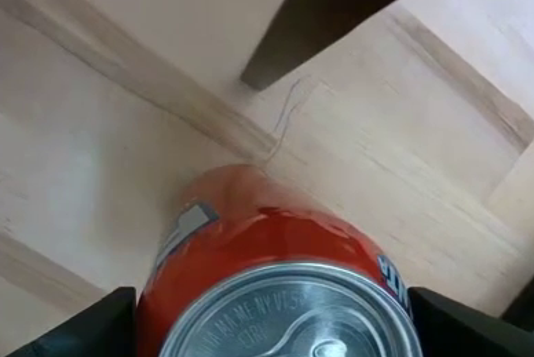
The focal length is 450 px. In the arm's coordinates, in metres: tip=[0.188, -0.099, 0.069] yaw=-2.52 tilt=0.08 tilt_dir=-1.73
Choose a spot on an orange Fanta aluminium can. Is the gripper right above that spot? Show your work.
Orange Fanta aluminium can: at (278, 356)
Where the gripper would land: (288, 313)
Gap right in the picture ≈ -0.005 m
Gap up in the picture ≈ 0.001 m
Picture right, in the arm's axes = (cos(yaw), sin(yaw)) = (cos(-2.52), sin(-2.52)) = (-0.813, -0.582)
Picture up, in the arm's axes = (-sin(yaw), cos(yaw)) = (0.582, -0.813)
Move = gap right × picture right + gap up × picture up = -0.005 × (-0.813, -0.582) + 0.001 × (0.582, -0.813) = (0.005, 0.002) m
New position = tip + move = (0.188, -0.099) + (0.005, 0.002) = (0.193, -0.097) m
Distance to move = √(0.005² + 0.002²) = 0.005 m
Lined up (within 0.02 m)? 0.005 < 0.02, so yes
